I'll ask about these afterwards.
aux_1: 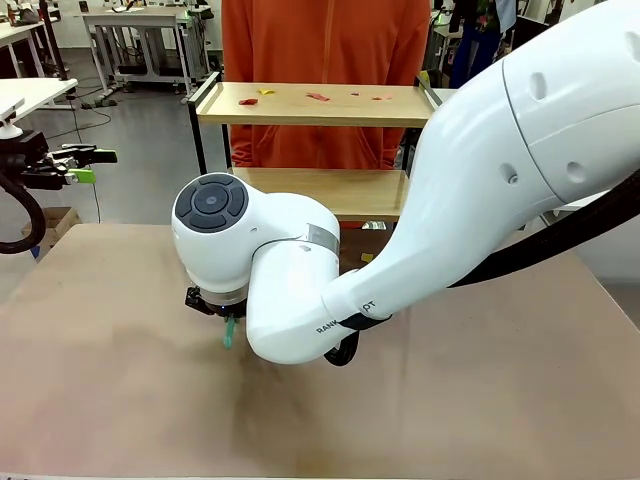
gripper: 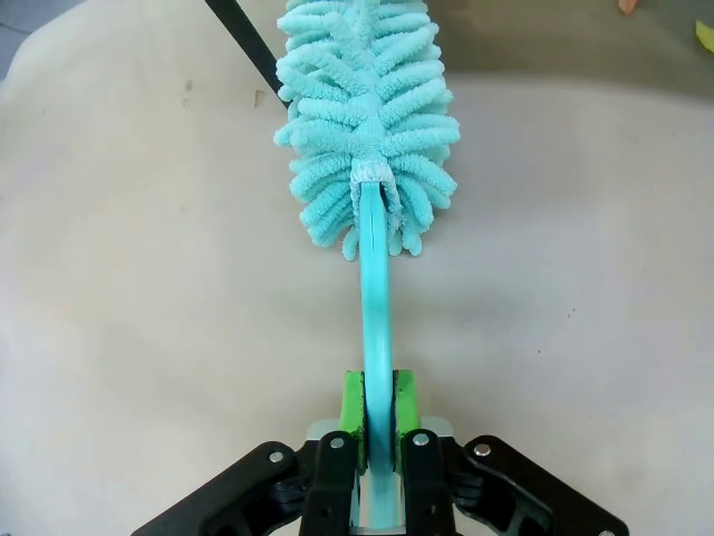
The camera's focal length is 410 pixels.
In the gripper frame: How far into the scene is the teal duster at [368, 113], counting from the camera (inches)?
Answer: Around 5.2 inches
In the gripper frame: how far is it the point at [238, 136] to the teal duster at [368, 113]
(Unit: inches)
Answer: Around 5.2 inches
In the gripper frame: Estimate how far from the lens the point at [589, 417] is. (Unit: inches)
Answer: Around 6.6 inches
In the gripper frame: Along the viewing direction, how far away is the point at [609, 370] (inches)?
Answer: Around 6.6 inches
